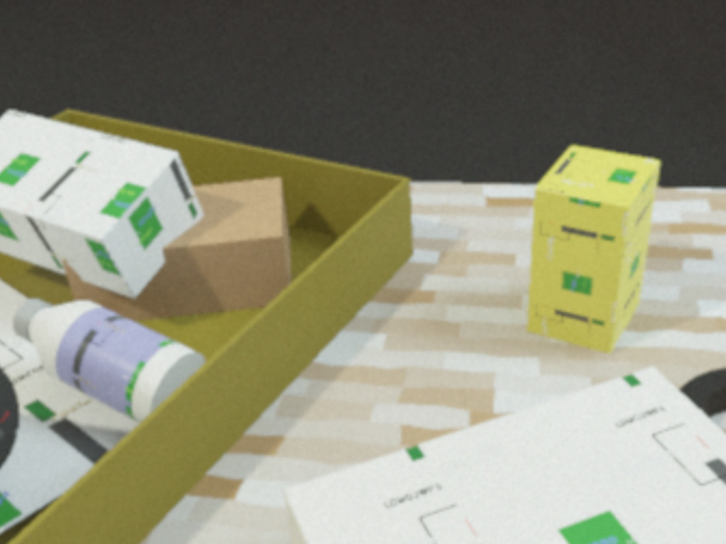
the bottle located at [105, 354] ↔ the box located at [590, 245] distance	33.6cm
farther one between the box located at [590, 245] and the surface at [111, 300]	the surface at [111, 300]
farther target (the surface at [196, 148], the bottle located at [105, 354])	the surface at [196, 148]
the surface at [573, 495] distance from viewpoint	46.4cm
